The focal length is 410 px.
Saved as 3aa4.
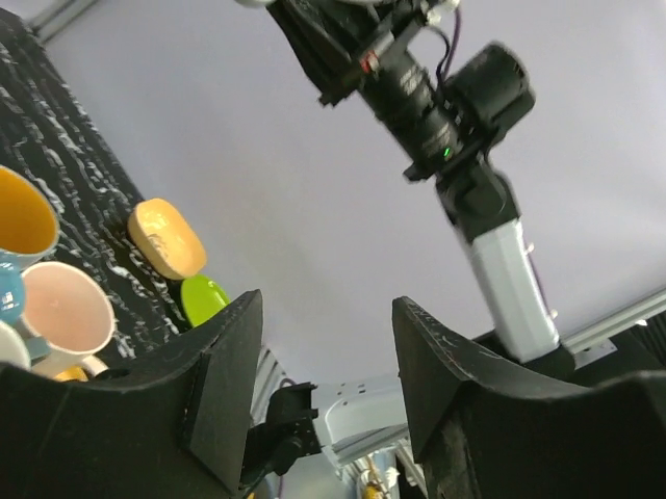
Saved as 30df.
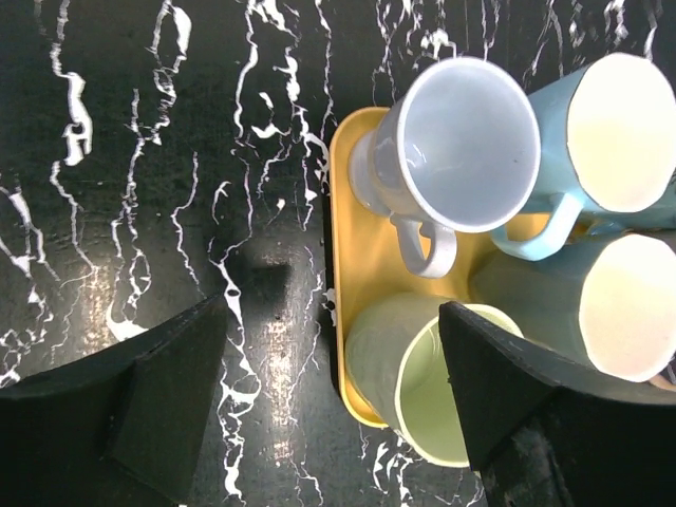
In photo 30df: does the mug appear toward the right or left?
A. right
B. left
A

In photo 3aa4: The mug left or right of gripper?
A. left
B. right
A

